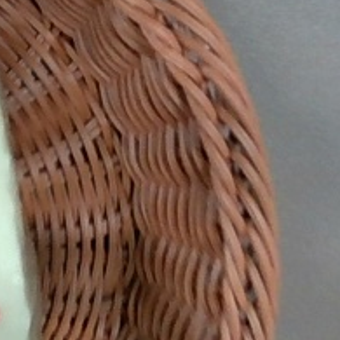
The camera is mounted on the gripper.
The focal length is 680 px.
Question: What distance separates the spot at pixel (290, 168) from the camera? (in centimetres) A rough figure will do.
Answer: 24 cm.

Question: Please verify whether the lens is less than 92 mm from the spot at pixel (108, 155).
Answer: No.

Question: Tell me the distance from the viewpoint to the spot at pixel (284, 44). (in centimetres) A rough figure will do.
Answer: 23 cm.

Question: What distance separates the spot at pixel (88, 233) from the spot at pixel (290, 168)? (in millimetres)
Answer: 75 mm.

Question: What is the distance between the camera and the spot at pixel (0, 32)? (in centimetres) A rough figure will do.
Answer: 20 cm.

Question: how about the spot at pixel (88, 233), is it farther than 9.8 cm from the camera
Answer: Yes.

